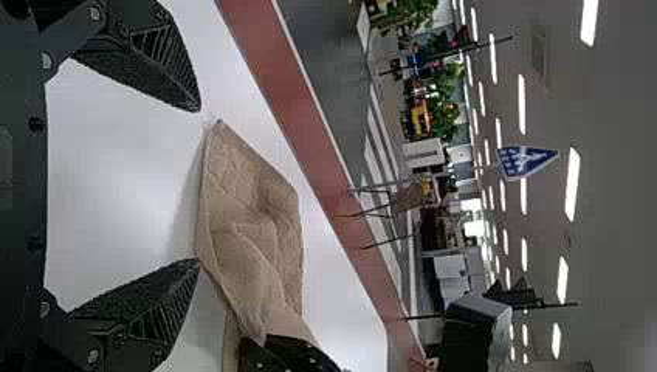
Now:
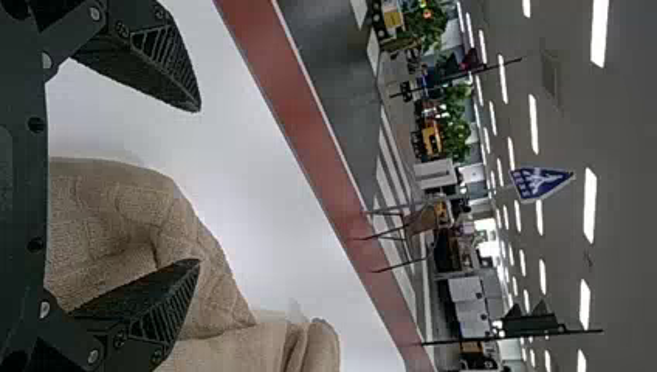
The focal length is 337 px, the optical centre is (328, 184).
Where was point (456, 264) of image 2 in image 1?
[441, 243]
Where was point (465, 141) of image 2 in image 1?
[454, 122]
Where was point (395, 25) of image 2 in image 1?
[387, 1]
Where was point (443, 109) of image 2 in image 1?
[433, 89]
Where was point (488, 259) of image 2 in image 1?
[473, 238]
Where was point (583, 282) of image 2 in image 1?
[562, 260]
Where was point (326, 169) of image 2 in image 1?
[313, 145]
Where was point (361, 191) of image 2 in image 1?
[349, 169]
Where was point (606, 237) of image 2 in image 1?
[587, 216]
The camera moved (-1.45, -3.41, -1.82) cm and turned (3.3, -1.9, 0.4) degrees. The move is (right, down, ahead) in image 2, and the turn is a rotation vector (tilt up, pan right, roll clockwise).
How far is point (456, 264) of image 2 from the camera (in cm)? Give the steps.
In image 1: (441, 243)
Lens distortion: small
Without the rotation = (441, 243) rotated by (-3.3, 1.9, -0.4) degrees = (456, 263)
Parallax in y = 263 - 264 = -1 px, too small to triangulate
Estimated depth ≈ 888.7 cm
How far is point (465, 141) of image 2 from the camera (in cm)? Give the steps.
In image 1: (454, 122)
Lens distortion: small
Without the rotation = (454, 122) rotated by (-3.3, 1.9, -0.4) degrees = (465, 140)
Parallax in y = 140 - 141 = -1 px, too small to triangulate
Estimated depth ≈ 979.3 cm
